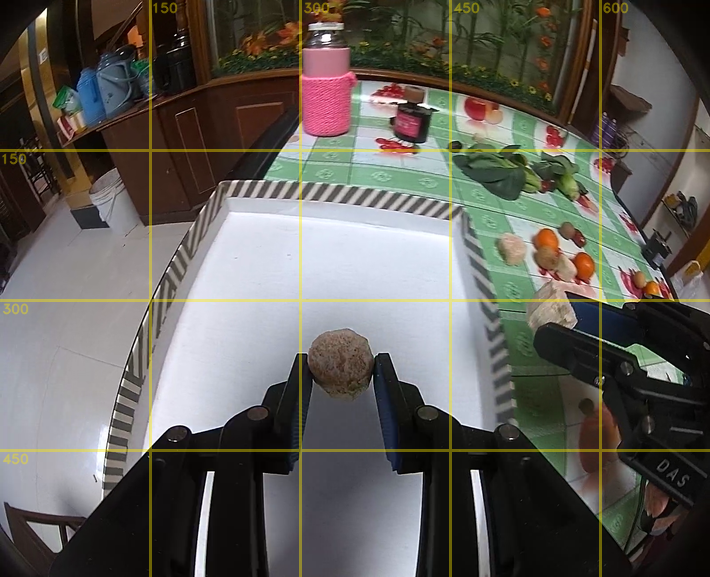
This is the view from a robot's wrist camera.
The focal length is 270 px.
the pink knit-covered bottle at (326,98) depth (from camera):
0.320 m
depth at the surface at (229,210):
0.241 m
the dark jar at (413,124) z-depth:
0.354 m
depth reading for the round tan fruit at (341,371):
0.109 m
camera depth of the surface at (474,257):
0.205 m
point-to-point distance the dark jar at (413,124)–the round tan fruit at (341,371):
0.393 m
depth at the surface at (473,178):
0.323 m
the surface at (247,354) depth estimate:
0.176 m
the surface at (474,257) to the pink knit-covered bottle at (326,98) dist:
0.302 m
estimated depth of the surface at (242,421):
0.073 m
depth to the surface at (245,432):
0.068 m
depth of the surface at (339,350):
0.113 m
